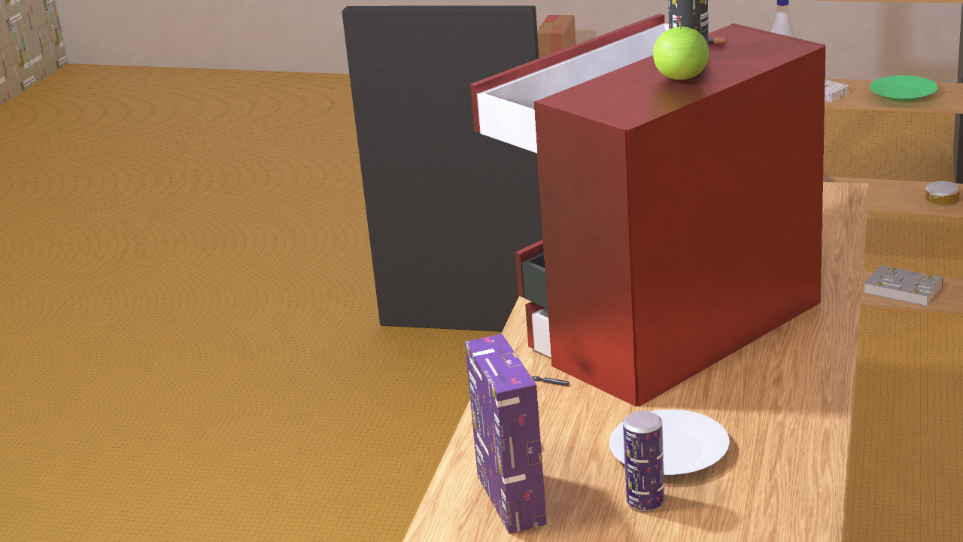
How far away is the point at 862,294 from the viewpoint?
4.187m

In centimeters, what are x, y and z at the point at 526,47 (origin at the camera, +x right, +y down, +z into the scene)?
(10.8, -53.9, 379.1)

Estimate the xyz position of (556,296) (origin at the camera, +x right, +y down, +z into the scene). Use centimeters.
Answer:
(11.7, 4.1, 245.4)

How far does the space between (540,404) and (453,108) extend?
1.613m

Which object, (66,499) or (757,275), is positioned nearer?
(757,275)

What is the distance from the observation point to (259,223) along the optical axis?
4.930m

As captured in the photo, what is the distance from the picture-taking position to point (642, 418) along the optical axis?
2.119 meters

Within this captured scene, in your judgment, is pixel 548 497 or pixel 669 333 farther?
pixel 669 333

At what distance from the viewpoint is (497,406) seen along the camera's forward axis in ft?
6.706

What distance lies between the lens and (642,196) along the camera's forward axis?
2260 millimetres

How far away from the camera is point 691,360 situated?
245.4cm

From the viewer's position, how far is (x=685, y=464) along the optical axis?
224.2 centimetres

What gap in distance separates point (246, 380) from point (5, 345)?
76.3 centimetres

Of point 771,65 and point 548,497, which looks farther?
point 771,65

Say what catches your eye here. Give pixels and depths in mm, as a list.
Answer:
- can (644, 461): 2114 mm

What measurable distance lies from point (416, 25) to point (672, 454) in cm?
184.0

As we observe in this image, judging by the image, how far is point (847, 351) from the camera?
2.496 meters

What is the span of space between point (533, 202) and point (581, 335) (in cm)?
156.1
